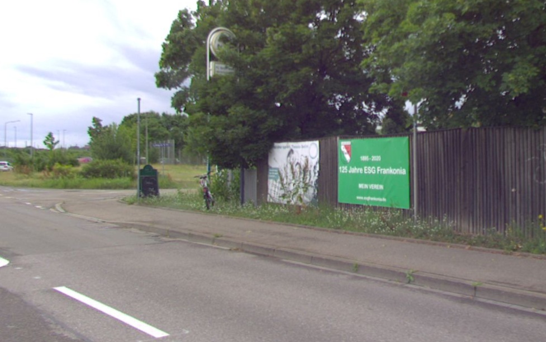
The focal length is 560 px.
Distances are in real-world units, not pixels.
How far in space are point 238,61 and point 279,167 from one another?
120 inches

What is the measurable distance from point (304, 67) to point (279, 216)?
4033 millimetres

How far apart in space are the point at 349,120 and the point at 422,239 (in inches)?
372

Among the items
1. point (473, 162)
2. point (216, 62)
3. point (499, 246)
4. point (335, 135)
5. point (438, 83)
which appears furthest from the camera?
point (216, 62)

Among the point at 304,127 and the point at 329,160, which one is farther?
the point at 304,127

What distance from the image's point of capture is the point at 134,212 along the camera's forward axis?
61.5ft

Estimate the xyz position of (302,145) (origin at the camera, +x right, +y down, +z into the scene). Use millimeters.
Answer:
(788, -668, 14921)

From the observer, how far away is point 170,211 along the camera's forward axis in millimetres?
17696

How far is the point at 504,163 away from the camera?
9.35 metres

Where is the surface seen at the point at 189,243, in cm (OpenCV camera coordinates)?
(-165, 142, 1174)

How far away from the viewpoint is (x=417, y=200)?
36.8 feet

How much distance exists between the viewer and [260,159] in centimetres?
1610

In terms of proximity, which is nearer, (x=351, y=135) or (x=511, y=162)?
(x=511, y=162)

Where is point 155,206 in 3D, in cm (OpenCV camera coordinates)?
(-374, 111, 1903)

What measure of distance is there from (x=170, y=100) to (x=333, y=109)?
1093 cm

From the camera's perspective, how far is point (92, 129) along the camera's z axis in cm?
5813

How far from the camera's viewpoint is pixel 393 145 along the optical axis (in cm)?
1177

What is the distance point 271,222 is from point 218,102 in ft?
19.1

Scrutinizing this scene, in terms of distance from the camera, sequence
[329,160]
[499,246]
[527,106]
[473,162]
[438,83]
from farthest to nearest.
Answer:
[329,160] → [527,106] → [473,162] → [438,83] → [499,246]

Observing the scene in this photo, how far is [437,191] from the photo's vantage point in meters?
10.7

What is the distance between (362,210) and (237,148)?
4.75 meters

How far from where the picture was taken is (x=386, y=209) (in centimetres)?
1205

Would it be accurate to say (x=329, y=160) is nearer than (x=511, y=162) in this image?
No
